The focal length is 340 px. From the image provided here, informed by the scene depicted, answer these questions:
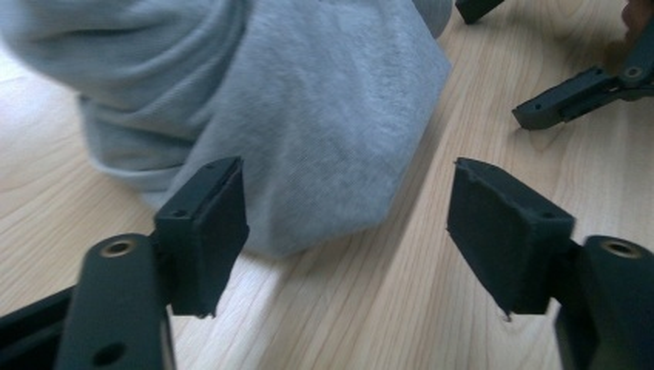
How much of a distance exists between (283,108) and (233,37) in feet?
0.135

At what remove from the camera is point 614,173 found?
0.177 meters

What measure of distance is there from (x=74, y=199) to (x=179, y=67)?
0.097 meters

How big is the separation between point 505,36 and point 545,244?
0.668 ft

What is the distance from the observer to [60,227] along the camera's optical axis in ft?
0.501

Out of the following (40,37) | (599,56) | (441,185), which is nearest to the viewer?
(40,37)

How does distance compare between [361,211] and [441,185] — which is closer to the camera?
[361,211]

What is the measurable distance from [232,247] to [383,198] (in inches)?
2.13

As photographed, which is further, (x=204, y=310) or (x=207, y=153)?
(x=207, y=153)

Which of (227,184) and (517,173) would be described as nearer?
(227,184)

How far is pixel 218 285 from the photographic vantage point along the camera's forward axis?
8.1 centimetres

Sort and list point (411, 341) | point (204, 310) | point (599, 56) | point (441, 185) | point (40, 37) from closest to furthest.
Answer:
point (204, 310), point (40, 37), point (411, 341), point (441, 185), point (599, 56)

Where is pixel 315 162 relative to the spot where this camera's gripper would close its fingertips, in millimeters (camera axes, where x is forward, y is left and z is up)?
(4, 9, 3)

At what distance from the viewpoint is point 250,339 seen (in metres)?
0.135

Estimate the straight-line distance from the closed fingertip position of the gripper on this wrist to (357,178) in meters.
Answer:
0.008

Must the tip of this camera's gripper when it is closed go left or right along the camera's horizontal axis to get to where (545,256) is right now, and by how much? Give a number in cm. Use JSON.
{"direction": "right", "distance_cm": 4.3}

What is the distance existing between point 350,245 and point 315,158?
0.058m

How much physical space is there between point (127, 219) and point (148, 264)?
108 millimetres

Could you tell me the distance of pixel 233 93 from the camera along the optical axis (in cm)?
10.8

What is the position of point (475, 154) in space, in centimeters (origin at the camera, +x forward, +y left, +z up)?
(18.0, -8.0, 1.6)

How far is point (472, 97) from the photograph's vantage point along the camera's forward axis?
0.198 meters

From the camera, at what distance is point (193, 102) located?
119mm

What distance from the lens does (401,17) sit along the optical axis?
140 millimetres

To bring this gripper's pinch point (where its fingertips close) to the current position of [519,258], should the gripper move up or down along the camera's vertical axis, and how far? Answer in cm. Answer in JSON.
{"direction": "down", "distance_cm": 2.1}

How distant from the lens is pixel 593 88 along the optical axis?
0.159m

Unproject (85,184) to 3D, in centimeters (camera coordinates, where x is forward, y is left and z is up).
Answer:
(16.3, 11.8, 0.0)

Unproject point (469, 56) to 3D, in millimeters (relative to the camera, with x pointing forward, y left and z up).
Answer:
(214, -92, 83)
